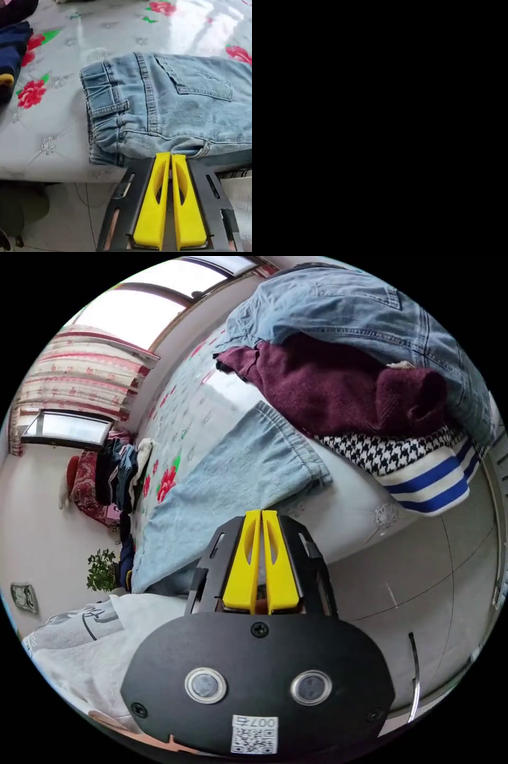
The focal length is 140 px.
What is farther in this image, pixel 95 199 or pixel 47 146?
pixel 95 199

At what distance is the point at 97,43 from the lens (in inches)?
15.06

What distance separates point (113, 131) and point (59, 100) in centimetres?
17.3

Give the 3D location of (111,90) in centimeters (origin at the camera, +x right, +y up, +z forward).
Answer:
(-2.6, 6.0, 24.8)

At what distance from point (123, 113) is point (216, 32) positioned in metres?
0.55

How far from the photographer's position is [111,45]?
0.38 meters

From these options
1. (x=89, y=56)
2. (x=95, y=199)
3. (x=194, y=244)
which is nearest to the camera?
(x=194, y=244)

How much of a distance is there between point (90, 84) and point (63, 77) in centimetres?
13.1

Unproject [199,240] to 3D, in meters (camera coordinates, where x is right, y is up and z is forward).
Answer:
(0.030, -0.052, 0.045)

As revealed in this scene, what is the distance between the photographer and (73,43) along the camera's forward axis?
385 mm

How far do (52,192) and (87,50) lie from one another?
3.832ft

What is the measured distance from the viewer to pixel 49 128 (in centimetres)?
28.9

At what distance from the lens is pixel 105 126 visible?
0.23 meters

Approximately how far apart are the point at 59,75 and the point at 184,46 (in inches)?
14.16

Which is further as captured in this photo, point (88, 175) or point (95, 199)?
point (95, 199)

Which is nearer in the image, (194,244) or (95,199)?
(194,244)

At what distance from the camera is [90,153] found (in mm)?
245

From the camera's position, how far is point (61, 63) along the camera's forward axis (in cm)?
35.8

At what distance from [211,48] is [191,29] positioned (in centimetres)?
10.6

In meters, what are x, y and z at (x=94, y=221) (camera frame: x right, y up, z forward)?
(-0.301, -0.722, 0.994)

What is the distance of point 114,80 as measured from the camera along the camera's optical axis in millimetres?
255

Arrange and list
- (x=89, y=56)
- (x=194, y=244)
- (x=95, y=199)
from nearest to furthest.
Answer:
(x=194, y=244) → (x=89, y=56) → (x=95, y=199)

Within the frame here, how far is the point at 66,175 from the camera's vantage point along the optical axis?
0.929 ft
